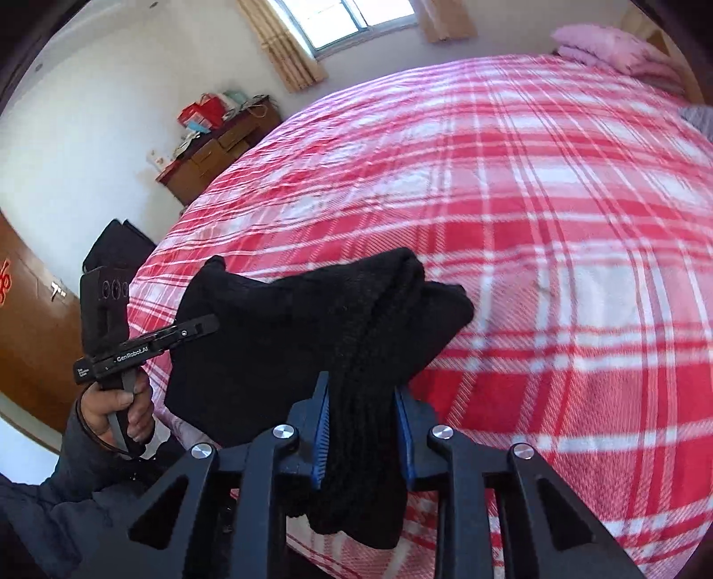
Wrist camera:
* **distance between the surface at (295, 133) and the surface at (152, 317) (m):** 0.675
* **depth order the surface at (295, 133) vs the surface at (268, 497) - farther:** surface at (295, 133)
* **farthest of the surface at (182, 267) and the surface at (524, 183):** surface at (182, 267)
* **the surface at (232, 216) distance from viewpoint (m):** 0.465
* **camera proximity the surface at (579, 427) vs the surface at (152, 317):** surface at (579, 427)
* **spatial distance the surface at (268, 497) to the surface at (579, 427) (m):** 0.131
